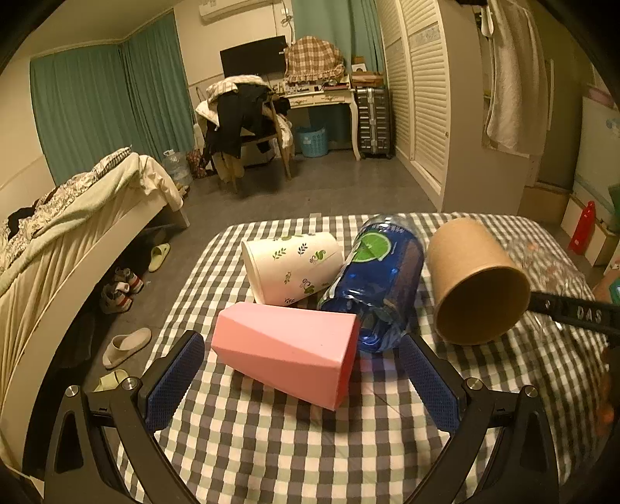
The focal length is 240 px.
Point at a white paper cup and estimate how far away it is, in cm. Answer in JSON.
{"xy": [285, 270], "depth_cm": 19.0}
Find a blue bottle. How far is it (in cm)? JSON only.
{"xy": [375, 286], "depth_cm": 15.0}
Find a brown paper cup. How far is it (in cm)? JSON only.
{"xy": [481, 293], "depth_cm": 17.8}
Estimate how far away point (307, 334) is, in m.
0.135
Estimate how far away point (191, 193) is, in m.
2.116
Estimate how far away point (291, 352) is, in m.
0.130
